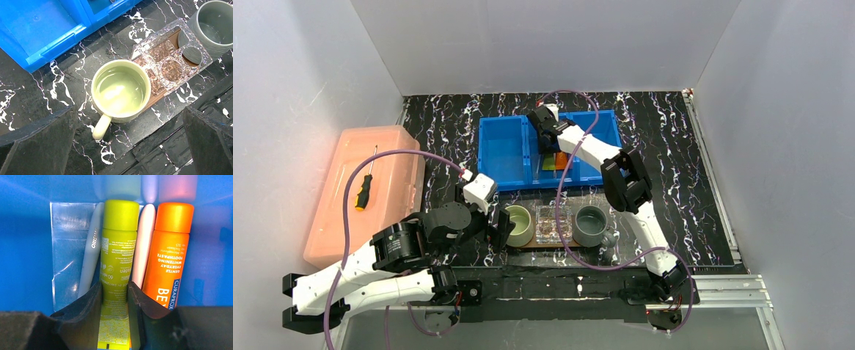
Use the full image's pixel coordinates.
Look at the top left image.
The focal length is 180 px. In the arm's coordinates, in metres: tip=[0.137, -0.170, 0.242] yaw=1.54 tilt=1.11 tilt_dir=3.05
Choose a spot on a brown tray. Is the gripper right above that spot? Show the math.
Brown tray: pixel (162, 95)
Where the gripper would land: (122, 118)
Offset right in the picture ≈ 0.086 m
Offset up in the picture ≈ 0.051 m
Picture right, in the arm's axes = (cos(yaw), sin(yaw)) = (cos(1.54), sin(1.54)) = (0.031, 1.000)
Picture up, in the arm's axes = (-sin(yaw), cos(yaw)) = (-1.000, 0.031)
Move = offset right * picture right + offset up * picture up = 0.086 * (0.031, 1.000) + 0.051 * (-1.000, 0.031) = (-0.048, 0.088) m
Goal = tip + move = (0.137, -0.170) + (-0.048, 0.088) = (0.089, -0.082) m
Length of the move = sqrt((-0.048)^2 + 0.088^2) = 0.100 m
Lined up (within 0.02 m)? 0.100 >= 0.02, so no
